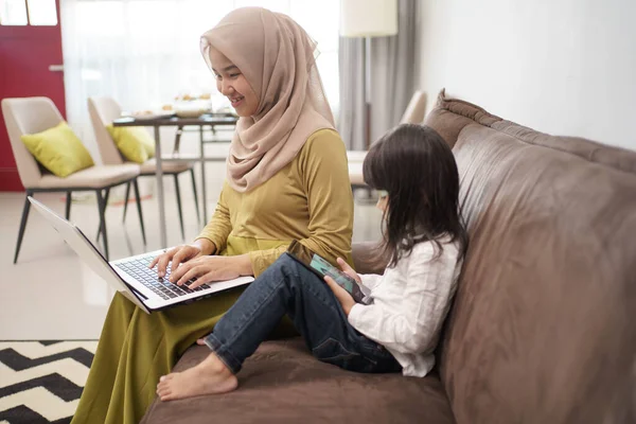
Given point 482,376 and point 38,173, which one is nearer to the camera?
point 482,376

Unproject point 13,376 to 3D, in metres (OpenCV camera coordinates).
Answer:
(-0.99, 0.54, 2.04)

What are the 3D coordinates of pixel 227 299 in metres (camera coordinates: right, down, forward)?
(-0.20, 0.20, 1.40)

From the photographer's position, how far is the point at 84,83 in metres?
4.99

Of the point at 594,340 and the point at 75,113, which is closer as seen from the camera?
the point at 594,340

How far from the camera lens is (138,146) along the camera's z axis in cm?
383

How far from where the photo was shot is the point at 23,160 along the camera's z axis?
3223 millimetres

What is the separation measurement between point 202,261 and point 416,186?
0.53 meters

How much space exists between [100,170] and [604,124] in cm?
287

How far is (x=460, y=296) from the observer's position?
43.1 inches

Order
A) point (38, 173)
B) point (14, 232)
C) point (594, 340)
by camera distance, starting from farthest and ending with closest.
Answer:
point (14, 232) > point (38, 173) > point (594, 340)

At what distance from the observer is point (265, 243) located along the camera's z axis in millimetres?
1497

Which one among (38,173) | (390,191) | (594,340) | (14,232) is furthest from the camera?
(14,232)

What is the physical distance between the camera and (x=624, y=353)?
617mm

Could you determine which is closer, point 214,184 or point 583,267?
point 583,267

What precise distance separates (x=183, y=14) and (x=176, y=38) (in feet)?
0.64

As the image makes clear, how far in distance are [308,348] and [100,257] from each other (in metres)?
0.46

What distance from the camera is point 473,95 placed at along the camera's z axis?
8.61 feet

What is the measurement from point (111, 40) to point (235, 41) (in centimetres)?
385

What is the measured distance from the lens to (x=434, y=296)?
44.0 inches

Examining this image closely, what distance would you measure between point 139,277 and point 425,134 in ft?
2.43

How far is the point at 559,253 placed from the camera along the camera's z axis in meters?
0.78

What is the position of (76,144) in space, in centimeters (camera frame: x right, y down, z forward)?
(-135, -38, 352)
